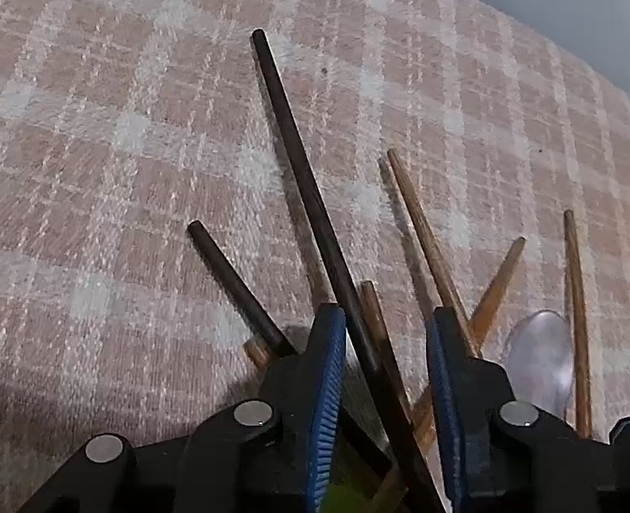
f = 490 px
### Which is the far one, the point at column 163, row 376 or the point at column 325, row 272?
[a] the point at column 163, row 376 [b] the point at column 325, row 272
[b]

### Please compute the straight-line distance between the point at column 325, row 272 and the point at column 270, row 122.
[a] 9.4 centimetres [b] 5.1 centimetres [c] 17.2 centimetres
[b]

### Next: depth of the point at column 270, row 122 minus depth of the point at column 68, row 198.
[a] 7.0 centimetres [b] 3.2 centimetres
[b]

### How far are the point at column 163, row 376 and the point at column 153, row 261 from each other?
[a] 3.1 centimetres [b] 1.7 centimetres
[a]

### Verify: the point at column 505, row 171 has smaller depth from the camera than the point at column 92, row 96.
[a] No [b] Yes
[a]

